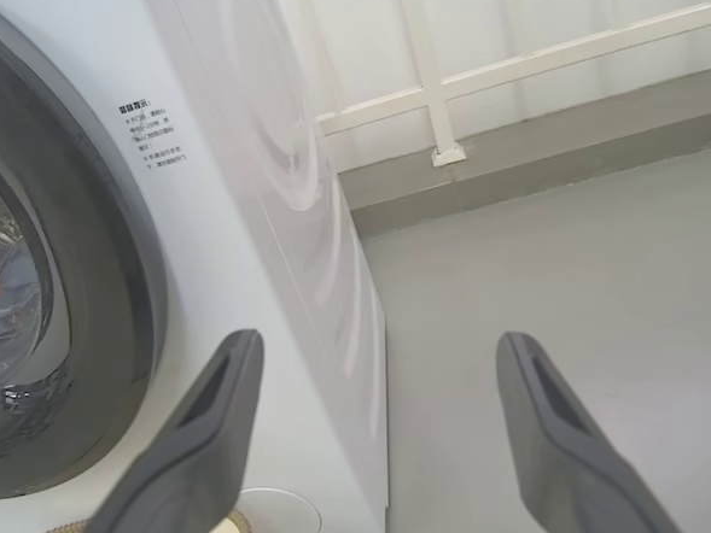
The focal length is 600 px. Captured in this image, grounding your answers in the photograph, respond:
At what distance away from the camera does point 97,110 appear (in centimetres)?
40.3

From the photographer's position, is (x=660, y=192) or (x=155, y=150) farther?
(x=660, y=192)

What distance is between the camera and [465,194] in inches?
50.41

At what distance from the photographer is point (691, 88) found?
1310mm

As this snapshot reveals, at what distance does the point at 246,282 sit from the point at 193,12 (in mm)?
203

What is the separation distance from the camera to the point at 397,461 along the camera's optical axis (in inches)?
28.97

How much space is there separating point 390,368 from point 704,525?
0.47 m

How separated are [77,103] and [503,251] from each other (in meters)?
0.84

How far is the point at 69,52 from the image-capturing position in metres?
0.39

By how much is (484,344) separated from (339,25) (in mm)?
801

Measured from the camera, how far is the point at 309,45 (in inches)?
51.76

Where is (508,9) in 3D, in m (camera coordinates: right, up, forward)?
(0.320, 0.544, 1.273)

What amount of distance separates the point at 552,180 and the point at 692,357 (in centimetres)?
59.9

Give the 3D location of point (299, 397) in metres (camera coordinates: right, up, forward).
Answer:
(-0.051, -0.115, 0.513)

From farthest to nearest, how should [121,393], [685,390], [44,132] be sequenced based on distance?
[685,390]
[121,393]
[44,132]

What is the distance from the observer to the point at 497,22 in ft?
4.23

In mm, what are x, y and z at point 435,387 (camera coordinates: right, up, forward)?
(111, -174, 836)

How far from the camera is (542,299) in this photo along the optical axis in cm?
93.9

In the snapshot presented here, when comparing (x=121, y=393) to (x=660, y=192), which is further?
(x=660, y=192)

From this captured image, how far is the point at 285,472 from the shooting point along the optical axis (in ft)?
1.85

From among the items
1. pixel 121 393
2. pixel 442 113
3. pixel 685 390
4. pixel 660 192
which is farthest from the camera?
pixel 442 113

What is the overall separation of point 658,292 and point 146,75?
769 mm

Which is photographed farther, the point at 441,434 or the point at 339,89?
the point at 339,89
